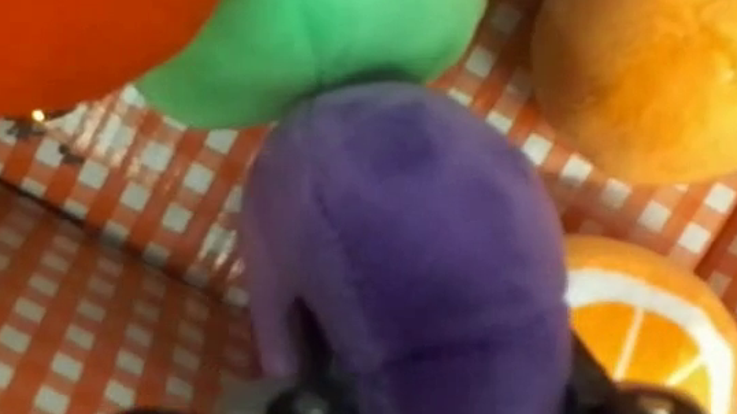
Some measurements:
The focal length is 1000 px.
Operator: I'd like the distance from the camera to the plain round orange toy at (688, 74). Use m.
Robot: Maybe 0.197 m.
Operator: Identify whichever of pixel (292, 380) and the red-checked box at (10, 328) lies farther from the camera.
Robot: I'd go with the red-checked box at (10, 328).
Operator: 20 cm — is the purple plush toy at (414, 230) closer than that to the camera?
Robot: yes
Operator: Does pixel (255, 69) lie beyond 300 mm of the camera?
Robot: no
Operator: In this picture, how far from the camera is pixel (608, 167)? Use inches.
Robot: 8.5 in, roughly.
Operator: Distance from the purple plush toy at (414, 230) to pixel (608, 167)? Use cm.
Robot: 8.5 cm or so.
